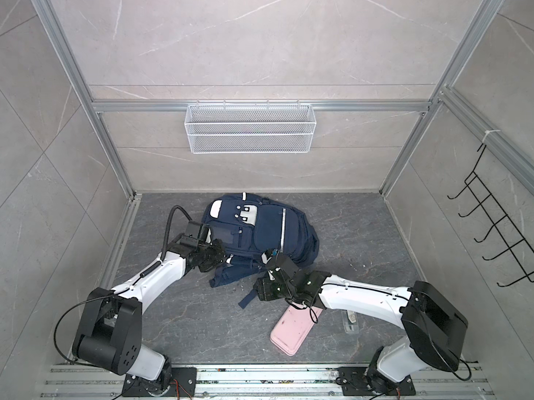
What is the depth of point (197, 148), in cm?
97.6
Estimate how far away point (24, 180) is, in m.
0.672
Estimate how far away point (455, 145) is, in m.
0.860
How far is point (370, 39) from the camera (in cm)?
79.6
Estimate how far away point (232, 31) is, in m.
0.770
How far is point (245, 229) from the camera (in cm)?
100.7
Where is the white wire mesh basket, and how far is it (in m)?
(208, 133), 0.956 m
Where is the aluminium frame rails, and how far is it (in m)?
(453, 99), 0.833 m
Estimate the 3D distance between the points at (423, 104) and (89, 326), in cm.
116.7
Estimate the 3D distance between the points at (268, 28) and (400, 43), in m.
0.410
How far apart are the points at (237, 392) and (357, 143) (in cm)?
97.5
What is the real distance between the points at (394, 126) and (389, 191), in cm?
34.2
